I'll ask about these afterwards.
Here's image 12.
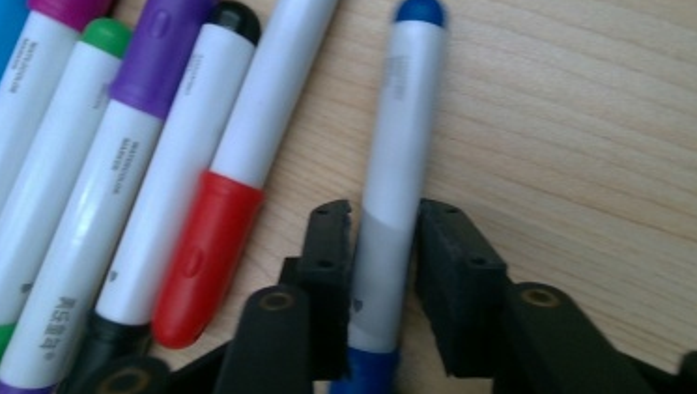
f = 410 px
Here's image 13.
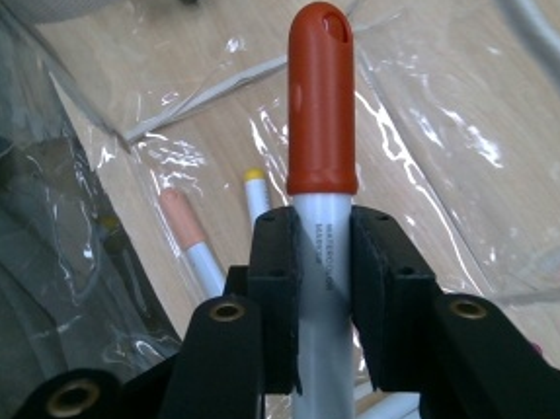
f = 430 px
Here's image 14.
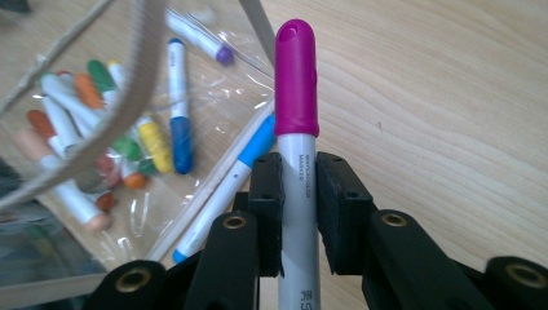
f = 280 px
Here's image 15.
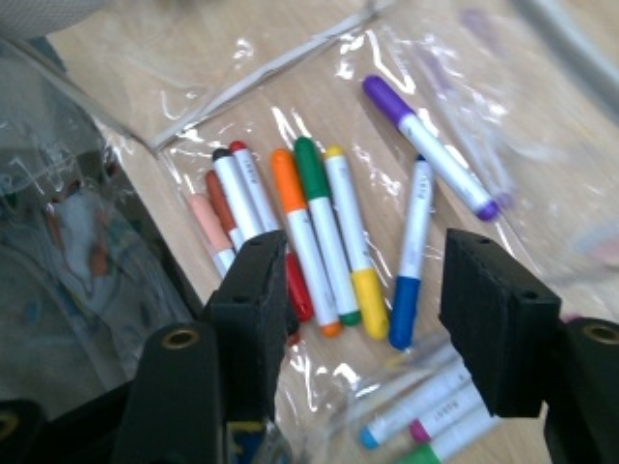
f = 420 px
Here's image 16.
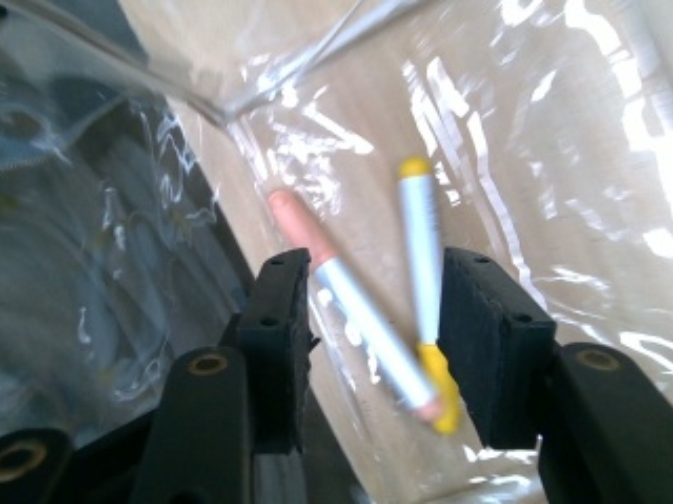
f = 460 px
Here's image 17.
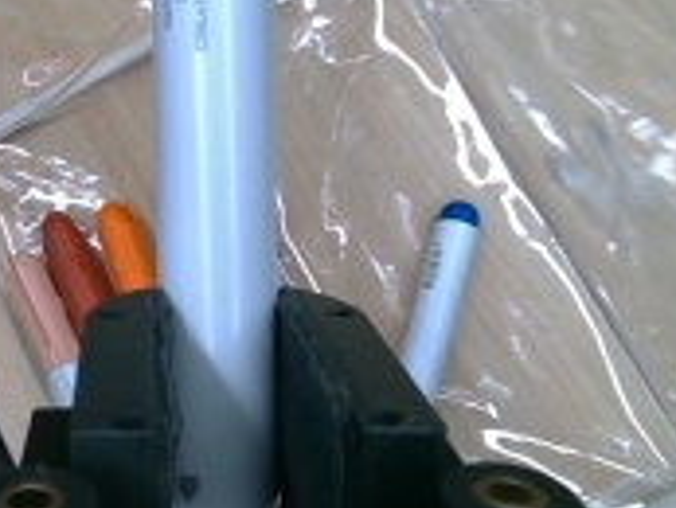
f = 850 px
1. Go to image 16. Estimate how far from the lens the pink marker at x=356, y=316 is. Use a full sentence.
Looking through the camera, the pink marker at x=356, y=316 is about 9.4 inches away.
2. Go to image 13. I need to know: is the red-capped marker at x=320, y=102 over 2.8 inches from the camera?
yes
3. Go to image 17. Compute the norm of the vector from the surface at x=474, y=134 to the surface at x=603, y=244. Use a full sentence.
A string stretched from the surface at x=474, y=134 to the surface at x=603, y=244 would measure 2.4 inches.
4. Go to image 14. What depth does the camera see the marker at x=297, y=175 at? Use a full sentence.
The picture puts the marker at x=297, y=175 at a depth of 4.0 inches.
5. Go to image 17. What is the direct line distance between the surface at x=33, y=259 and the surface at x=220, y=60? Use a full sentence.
A straight line from the surface at x=33, y=259 to the surface at x=220, y=60 would be 8.9 inches long.
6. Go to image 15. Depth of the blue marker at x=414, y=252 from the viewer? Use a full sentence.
The distance from the camera to the blue marker at x=414, y=252 is 10.9 inches.
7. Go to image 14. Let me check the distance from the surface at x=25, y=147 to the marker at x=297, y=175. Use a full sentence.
The surface at x=25, y=147 and the marker at x=297, y=175 sit about 11.9 inches from each other.
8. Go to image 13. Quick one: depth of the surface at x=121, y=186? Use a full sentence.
From the lens, the surface at x=121, y=186 is about 12.3 inches away.
